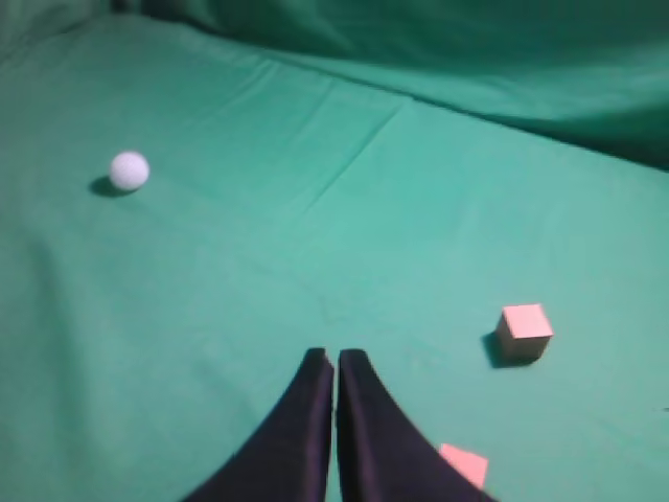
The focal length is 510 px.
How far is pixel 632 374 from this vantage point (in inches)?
16.23

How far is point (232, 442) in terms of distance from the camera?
0.374 meters

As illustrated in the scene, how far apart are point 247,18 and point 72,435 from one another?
2.334ft

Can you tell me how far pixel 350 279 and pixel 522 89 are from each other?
14.89 inches

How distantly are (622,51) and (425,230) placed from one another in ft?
1.029

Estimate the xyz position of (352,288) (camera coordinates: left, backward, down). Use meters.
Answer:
(-0.015, -0.480, 0.053)

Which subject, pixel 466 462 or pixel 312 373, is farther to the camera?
pixel 466 462

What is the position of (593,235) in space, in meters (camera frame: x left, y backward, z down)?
(-0.262, -0.527, 0.004)

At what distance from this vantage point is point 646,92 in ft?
1.933

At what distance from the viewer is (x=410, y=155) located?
2.086 feet

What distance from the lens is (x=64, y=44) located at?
0.910m

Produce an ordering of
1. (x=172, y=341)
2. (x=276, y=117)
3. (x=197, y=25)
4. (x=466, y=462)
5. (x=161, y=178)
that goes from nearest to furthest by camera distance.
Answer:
(x=466, y=462), (x=172, y=341), (x=161, y=178), (x=276, y=117), (x=197, y=25)

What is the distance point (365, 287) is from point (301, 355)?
3.66 inches

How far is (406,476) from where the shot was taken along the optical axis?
0.226 ft

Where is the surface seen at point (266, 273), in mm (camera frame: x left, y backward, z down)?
(69, -497, 40)

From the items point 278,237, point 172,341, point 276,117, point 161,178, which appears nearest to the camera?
point 172,341

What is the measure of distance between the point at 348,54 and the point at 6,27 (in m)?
0.594

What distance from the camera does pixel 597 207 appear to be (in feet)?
1.835

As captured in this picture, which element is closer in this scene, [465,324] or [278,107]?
[465,324]

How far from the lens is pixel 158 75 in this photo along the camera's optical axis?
81.0 cm

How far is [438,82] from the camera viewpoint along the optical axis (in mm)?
737

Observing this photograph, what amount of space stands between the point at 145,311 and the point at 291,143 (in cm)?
29.2

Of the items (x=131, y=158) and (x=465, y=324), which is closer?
(x=465, y=324)
